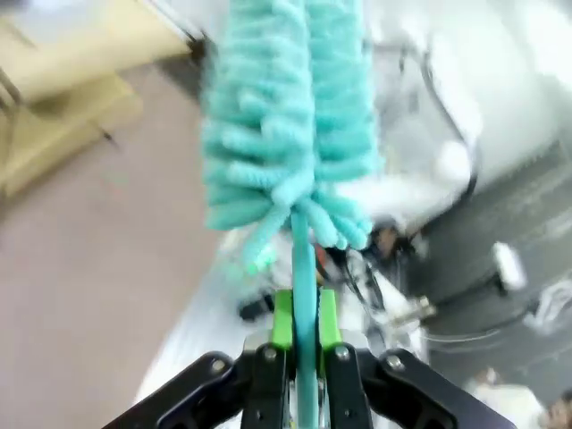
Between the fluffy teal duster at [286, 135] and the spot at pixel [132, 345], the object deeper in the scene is the spot at pixel [132, 345].
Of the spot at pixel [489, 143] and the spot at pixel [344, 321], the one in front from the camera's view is the spot at pixel [344, 321].
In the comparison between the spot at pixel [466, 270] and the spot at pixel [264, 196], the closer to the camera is the spot at pixel [264, 196].
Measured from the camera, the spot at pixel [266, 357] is 100 mm away.
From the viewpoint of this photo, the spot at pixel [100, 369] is 453 mm away.
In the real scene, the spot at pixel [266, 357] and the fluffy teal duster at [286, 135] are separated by 76 mm, point to point.
